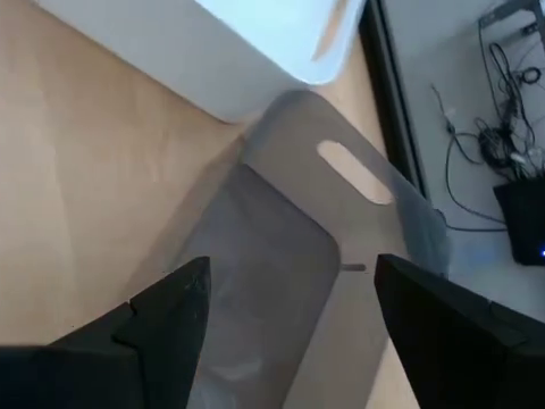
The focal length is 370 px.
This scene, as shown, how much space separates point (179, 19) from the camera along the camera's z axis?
16.3 centimetres

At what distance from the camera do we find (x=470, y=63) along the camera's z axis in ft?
7.136

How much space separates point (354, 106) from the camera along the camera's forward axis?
311 millimetres

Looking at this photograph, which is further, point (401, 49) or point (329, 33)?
point (401, 49)

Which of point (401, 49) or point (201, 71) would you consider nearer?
point (201, 71)

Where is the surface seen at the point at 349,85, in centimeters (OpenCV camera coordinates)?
(6.4, -9.9, 31.1)

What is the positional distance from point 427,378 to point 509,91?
2818 millimetres

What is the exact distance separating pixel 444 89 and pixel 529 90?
87.8 cm

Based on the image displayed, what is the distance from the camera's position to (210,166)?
0.232 metres

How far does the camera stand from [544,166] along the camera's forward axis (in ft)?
7.131

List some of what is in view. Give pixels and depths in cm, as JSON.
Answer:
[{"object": "grey bin", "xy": [278, 261], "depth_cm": 24.6}]

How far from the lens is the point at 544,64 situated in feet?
7.846

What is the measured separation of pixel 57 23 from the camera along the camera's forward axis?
0.196 meters

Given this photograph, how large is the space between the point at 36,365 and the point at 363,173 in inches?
7.63

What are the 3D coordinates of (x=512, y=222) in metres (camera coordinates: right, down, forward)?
(1.344, 0.098, 2.106)

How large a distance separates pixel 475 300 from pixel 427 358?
0.054ft

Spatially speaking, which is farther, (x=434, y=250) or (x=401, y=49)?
(x=401, y=49)

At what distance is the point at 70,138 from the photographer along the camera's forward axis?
0.191m
